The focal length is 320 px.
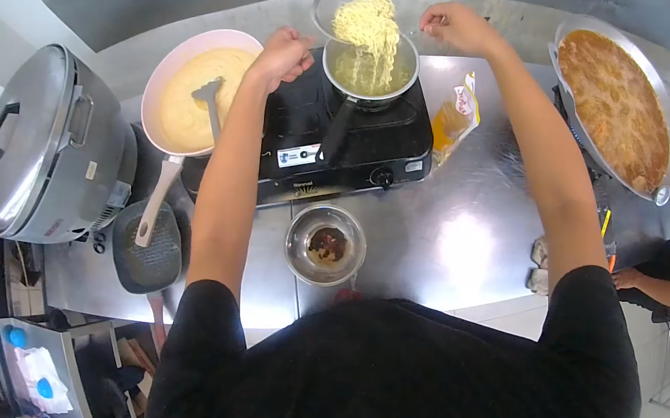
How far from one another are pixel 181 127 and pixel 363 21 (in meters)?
0.448

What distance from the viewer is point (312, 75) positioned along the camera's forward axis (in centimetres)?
69.3

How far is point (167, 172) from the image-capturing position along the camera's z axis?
0.556 meters

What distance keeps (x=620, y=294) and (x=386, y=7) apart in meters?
1.271

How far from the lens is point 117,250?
0.759m

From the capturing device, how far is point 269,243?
767 mm

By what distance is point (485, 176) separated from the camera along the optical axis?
79.5cm

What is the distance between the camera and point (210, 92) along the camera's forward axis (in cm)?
63.1

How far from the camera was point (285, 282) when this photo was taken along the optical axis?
2.457 feet

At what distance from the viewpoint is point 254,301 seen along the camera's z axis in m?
0.726

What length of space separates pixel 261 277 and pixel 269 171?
257 millimetres

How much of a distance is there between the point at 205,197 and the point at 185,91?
0.398 m

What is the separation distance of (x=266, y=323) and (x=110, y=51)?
1176 millimetres

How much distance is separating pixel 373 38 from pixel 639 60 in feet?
2.766

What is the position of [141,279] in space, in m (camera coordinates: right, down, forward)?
(-0.542, 0.197, 0.746)

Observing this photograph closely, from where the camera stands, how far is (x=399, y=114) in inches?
25.71

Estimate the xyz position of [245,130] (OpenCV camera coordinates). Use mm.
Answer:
(-121, -105, 406)

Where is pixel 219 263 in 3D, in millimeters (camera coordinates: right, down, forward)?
(-141, 66, 364)
